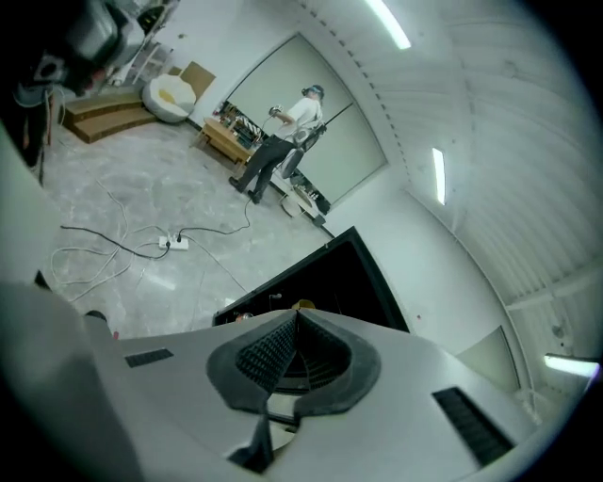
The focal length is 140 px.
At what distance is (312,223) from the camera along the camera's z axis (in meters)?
4.08

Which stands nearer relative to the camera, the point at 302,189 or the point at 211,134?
the point at 211,134

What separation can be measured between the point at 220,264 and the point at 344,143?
3423 millimetres

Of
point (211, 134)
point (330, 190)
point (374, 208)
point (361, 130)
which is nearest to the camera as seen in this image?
point (211, 134)

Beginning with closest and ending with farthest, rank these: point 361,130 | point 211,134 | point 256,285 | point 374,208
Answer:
point 256,285
point 211,134
point 361,130
point 374,208

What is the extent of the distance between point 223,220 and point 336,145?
2.94 meters

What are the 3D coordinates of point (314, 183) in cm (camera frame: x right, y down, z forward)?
(37.1, -143.9, 351.7)

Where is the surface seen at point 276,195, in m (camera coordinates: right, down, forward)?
(-0.529, -0.985, 3.121)

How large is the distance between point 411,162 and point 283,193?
3389 mm

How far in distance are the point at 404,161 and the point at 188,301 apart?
491.1 cm

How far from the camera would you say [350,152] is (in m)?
3.02

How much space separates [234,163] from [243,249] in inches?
71.44

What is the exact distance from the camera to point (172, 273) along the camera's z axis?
0.76m

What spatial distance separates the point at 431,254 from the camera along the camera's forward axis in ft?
9.04

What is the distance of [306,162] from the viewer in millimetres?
3087

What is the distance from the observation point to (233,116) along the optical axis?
69.64 inches

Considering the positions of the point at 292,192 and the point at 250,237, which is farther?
the point at 292,192

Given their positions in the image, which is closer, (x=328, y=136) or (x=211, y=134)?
(x=211, y=134)

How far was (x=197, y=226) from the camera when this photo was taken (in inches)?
43.79

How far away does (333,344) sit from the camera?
0.07 meters

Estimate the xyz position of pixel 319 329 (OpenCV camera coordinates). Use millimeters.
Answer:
(13, 58, 81)

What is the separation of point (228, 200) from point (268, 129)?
1.80 metres

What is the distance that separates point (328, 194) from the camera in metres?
3.82
